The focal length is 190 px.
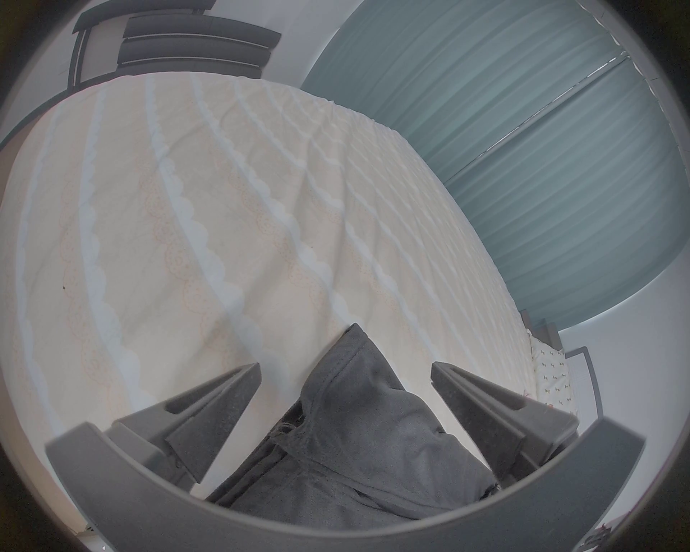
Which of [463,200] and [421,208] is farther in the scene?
[463,200]

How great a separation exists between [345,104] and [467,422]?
78.56 inches

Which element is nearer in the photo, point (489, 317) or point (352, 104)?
point (489, 317)

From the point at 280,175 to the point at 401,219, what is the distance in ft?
0.718

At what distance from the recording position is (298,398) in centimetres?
11.1

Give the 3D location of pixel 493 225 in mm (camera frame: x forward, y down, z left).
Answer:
(1124, -376, -1099)

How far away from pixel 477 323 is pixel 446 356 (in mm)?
195

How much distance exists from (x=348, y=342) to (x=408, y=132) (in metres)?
1.645

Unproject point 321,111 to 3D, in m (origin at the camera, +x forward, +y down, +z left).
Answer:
(0.362, -0.403, 0.057)

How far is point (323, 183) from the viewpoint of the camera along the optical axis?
0.744ft

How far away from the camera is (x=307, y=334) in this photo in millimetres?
136

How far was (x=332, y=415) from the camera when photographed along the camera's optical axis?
0.339ft

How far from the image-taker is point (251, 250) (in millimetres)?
136

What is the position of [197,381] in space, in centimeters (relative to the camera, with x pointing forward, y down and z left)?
(8.1, 6.1, 8.4)

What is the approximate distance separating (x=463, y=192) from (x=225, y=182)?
1.491 meters

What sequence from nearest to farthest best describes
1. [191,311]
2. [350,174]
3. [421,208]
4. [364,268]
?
[191,311], [364,268], [350,174], [421,208]

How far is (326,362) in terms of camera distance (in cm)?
12.3

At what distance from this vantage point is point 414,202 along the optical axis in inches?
16.63

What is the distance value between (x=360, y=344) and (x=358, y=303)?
0.155ft

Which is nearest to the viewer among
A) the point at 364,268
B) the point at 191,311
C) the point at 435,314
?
the point at 191,311

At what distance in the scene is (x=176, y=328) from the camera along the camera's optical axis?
0.279 feet

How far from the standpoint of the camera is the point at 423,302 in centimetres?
24.9

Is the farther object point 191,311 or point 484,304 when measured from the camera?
point 484,304
